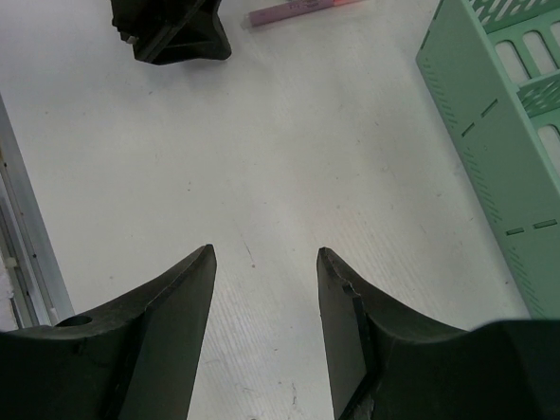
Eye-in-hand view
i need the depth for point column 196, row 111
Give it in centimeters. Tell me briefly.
Looks like 33.0cm.
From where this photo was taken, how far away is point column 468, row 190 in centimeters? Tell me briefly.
It's roughly 29.2cm from the lens.
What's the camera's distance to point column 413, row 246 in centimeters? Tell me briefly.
Roughly 28.8cm.
